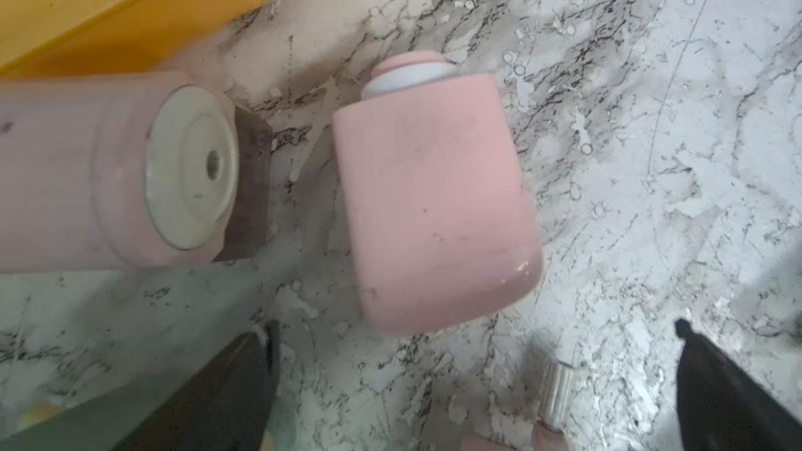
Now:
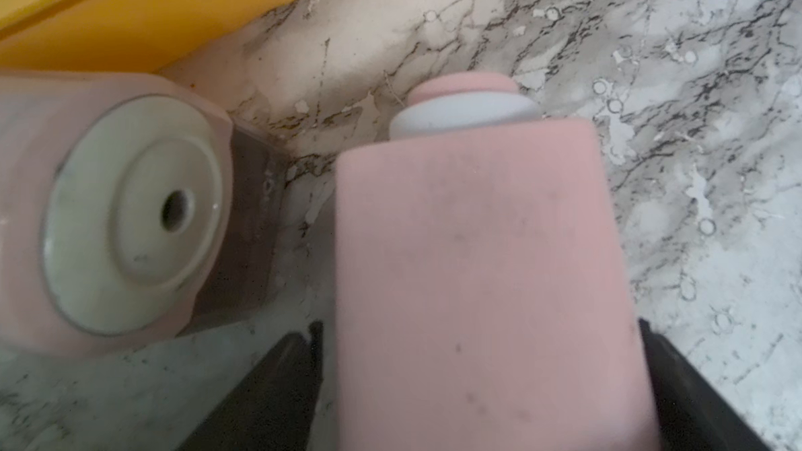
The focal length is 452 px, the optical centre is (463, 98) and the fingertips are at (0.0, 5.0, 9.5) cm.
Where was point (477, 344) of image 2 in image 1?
[435, 206]
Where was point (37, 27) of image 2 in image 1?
[67, 43]
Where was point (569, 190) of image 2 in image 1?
[481, 113]
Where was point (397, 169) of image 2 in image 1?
[375, 114]
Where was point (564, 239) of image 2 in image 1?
[477, 144]
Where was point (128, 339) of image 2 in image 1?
[191, 256]
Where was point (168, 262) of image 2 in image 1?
[211, 201]
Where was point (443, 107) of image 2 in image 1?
[397, 75]
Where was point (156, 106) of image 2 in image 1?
[193, 92]
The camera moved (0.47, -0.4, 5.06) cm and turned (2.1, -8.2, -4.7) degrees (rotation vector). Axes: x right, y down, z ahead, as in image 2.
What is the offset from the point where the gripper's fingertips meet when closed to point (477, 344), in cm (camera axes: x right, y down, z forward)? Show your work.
Same point in image 1: (435, 206)
Lens distortion: small
With the camera's turn undone = (435, 206) rotated by (-2.1, 8.2, 4.7) degrees = (490, 224)
Shift in y = 224 - 344 = -120 px
Pixels from centre = 224 - 98 = 126 px
Depth = (focal length · move down - pixels from centre · move ahead) / shift = (452 · (-0.4) - 126 · 5.06) / (-120) = (-180.8 - 637.56) / (-120) = -818.36 / (-120) = 6.8 cm
Right of the camera ≈ 0.2 cm
Down from the camera ≈ 3.5 cm
Offset = (right, down, depth) - fingertips = (0.2, 3.5, 6.8) - (0.0, 5.0, 9.5) = (0.2, -1.5, -2.7) cm
Would the fingertips close on that exact spot? no
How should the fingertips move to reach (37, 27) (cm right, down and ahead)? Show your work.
Same point in image 1: (67, 43)
Lens distortion: small
With the camera's turn undone = (67, 43) rotated by (-2.1, 8.2, 4.7) degrees = (175, 38)
Shift in x = 175 - 37 = 138 px
Pixels from centre = 175 - 463 = -288 px
Depth = (focal length · move right - pixels from centre · move ahead) / shift = (452 · 0.47 - (-288) · 5.06) / 138 = (212.44 - (-1457.28)) / 138 = 1669.72 / 138 = 12.1 cm
Right of the camera = (x - centre x) · depth / focal length = (37 - 463) · 12.1 / 452 = -11.4 cm
Down from the camera = (y - centre y) · depth / focal length = (27 - 98) · 12.1 / 452 = -1.9 cm
Offset = (right, down, depth) - fingertips = (-11.4, -1.9, 12.1) - (0.0, 5.0, 9.5) = (-11.4, -6.9, 2.6) cm
Would the fingertips close on that exact spot? no
